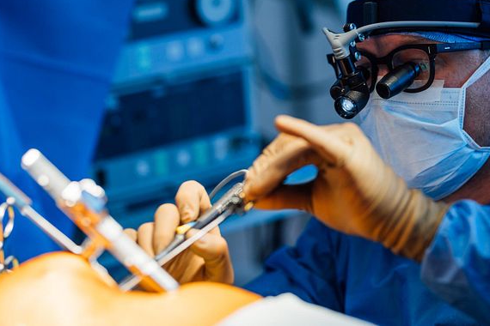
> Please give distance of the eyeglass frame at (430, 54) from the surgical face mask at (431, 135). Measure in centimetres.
Roughly 8.7 centimetres in a straight line.
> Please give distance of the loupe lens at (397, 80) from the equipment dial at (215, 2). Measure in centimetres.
Roughly 69.4 centimetres in a straight line.
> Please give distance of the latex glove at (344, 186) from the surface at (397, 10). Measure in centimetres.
Roughly 31.8 centimetres in a straight line.
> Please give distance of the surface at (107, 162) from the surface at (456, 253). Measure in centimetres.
Roughly 90.9 centimetres in a straight line.
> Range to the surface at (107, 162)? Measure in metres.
1.815 metres from the camera.
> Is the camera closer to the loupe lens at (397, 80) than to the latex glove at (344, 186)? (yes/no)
no
